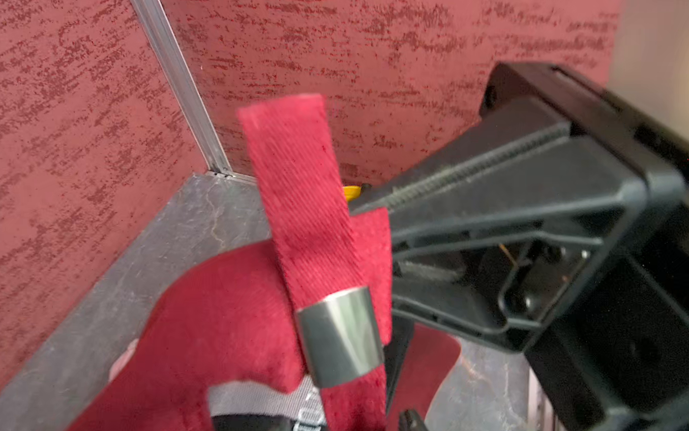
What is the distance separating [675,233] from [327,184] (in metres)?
0.084

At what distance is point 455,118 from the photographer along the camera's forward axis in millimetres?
528

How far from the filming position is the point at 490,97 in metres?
0.130

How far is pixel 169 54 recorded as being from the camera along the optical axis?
64.5cm

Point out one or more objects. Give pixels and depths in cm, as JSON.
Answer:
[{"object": "strap", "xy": [299, 186], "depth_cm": 7.5}, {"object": "silver metal buckle", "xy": [338, 337], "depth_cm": 7.8}]

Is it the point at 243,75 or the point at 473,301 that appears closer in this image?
the point at 473,301

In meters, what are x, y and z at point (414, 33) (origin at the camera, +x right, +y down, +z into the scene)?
(0.093, -0.227, 0.472)

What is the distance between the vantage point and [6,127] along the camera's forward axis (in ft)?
1.492

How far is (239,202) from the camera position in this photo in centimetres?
70.3

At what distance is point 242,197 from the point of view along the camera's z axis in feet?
2.332

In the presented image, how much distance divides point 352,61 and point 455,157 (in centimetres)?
48.6

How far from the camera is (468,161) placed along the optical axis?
9.1 cm

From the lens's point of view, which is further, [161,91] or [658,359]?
[161,91]

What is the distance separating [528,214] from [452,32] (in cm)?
44.6

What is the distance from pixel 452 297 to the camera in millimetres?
114

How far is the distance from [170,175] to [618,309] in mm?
769

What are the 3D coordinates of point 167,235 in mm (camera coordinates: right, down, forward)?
(-343, 37, 662)

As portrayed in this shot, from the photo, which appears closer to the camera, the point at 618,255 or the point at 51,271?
the point at 618,255
